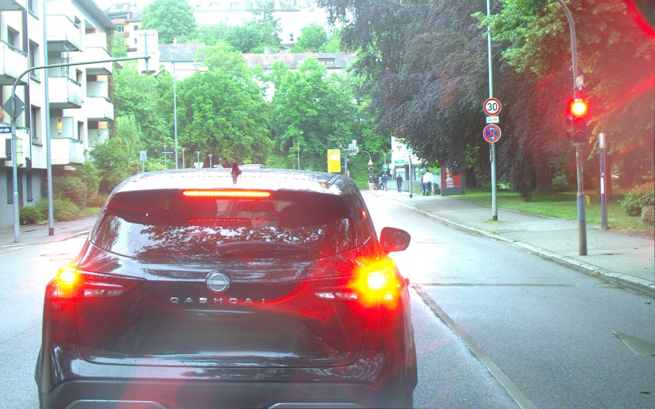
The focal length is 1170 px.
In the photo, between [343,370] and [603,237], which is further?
[603,237]

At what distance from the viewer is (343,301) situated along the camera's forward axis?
5.17 m

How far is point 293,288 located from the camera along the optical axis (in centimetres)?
520

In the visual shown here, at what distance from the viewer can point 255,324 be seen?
5107 millimetres

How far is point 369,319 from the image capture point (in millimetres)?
5153

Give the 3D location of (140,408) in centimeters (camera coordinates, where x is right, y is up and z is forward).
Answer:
(-81, -91, 512)

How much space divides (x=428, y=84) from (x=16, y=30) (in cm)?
2193

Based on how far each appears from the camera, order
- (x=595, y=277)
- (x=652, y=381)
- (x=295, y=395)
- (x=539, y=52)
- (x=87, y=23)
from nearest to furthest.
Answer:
1. (x=295, y=395)
2. (x=652, y=381)
3. (x=595, y=277)
4. (x=539, y=52)
5. (x=87, y=23)

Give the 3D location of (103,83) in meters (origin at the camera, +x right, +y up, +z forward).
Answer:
(-12.84, 6.73, 67.69)

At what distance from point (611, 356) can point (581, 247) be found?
15569 mm

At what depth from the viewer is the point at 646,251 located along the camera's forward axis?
77.6 feet

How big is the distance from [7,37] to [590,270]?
28.9 metres

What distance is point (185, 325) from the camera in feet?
16.8

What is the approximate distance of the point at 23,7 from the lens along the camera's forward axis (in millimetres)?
42931

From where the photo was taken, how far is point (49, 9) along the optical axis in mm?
51452

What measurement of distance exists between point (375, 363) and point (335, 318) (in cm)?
27

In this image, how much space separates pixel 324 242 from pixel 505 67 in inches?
1614

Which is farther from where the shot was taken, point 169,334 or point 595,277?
point 595,277

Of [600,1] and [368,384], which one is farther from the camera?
[600,1]

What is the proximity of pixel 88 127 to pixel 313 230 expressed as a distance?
2263 inches

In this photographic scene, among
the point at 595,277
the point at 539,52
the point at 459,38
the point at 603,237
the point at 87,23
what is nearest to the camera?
the point at 595,277

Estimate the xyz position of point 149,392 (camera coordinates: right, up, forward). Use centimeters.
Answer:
(-76, -82, 506)

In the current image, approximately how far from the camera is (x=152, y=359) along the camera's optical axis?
17.0 feet
